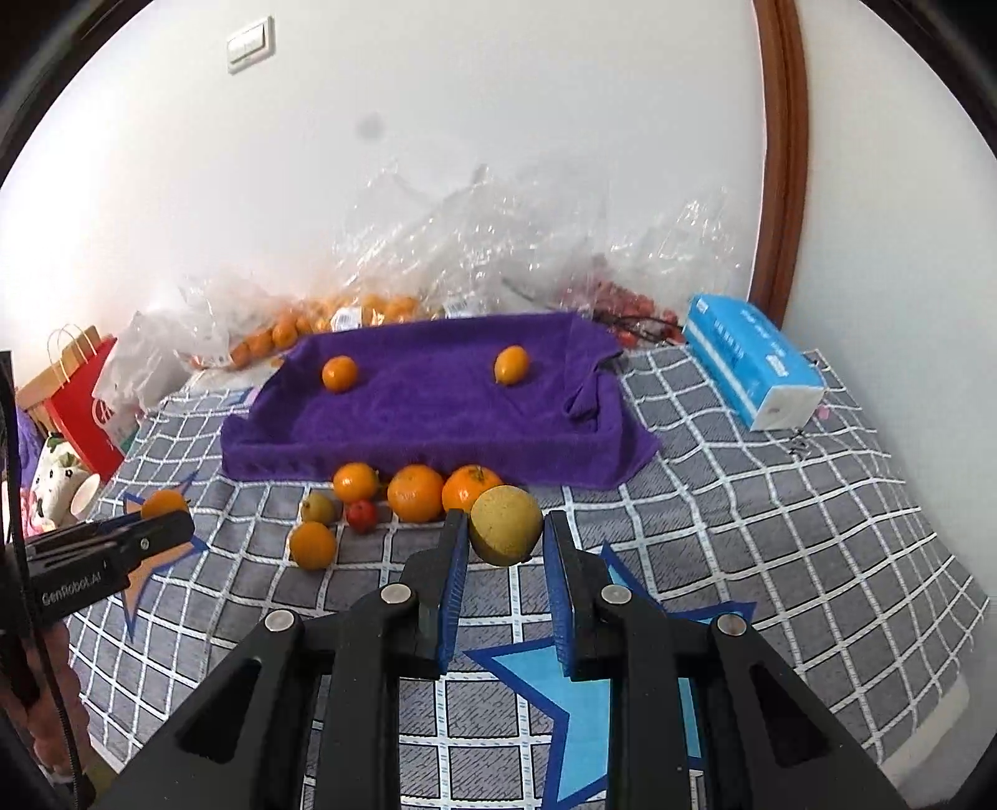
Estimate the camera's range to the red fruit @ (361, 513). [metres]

0.256 metres

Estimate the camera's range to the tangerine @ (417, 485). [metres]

0.255 metres

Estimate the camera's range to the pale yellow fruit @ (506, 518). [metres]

0.112 metres

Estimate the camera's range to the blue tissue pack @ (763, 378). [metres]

0.271 metres

